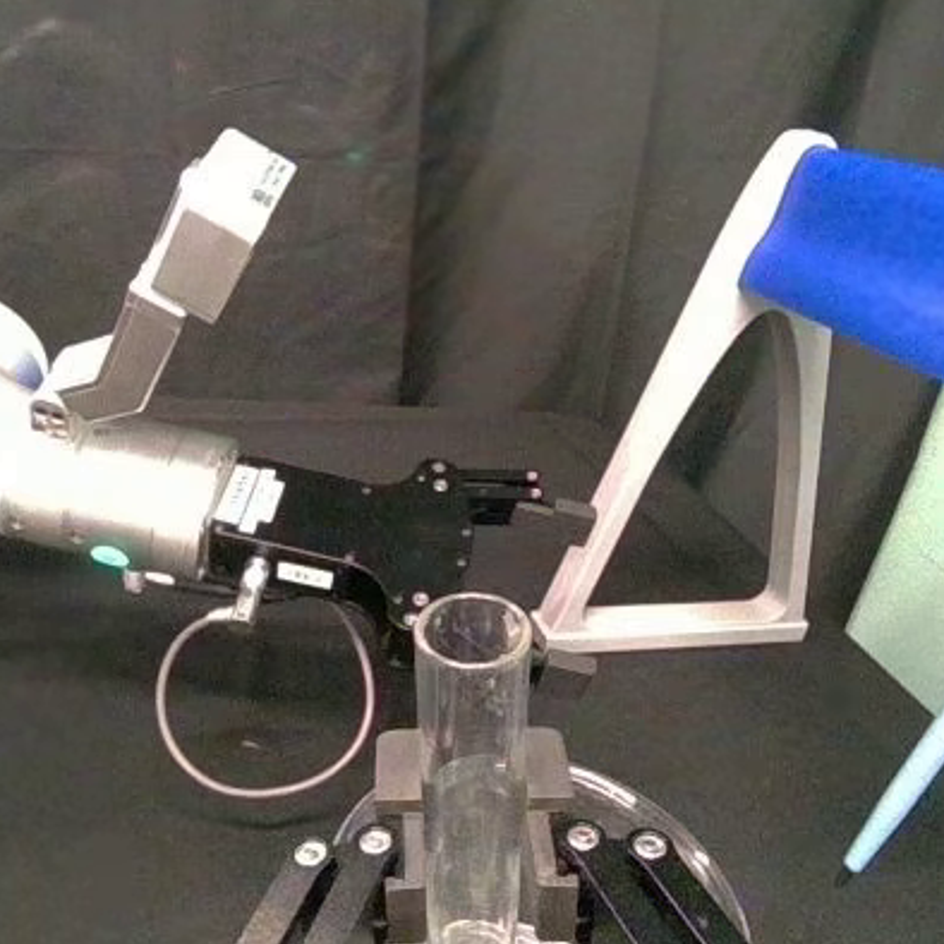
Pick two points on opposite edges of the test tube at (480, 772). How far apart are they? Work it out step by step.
Physical size: about 1.4 cm
Opposite edges: (422, 772), (525, 772)
Size in pixels = 525 - 422 = 103 px
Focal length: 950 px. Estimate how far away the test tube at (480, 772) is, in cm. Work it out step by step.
Distance from the camera = focal length * physical size / size in pixels = 950 * 1.4 / 103 = 12.9 cm
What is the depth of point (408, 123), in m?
0.75
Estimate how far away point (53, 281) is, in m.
0.77
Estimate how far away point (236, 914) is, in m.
0.34
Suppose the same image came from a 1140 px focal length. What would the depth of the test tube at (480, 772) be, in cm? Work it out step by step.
Distance from the camera = focal length * physical size / size in pixels = 1140 * 1.4 / 103 = 15.5 cm
